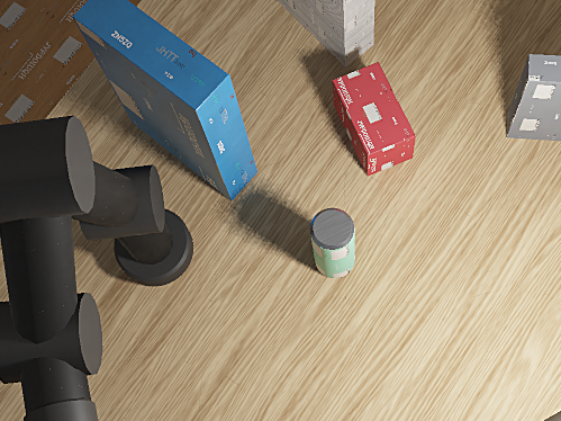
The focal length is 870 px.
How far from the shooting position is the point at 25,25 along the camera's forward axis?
6.888 feet

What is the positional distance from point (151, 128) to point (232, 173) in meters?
0.143

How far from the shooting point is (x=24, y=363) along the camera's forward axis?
0.789 m

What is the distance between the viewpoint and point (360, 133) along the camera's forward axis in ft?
3.748

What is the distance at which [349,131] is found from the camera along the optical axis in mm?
1201

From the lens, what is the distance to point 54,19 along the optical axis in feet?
6.881

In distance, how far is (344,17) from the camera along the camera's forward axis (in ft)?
3.731

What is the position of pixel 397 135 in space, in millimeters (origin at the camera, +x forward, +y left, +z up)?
(1137, -151, 97)

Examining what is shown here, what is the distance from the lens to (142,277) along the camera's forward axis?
1141 mm

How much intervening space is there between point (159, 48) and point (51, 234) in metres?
0.332

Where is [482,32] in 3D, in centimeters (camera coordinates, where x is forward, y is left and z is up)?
(126.0, -28.8, 25.4)

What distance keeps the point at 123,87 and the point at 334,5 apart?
293 millimetres

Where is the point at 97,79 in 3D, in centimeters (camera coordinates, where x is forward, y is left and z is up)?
(129.0, 27.3, 19.5)

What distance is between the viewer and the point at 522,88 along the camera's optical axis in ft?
3.588

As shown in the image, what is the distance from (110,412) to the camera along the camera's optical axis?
3.669ft

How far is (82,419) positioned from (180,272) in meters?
0.406
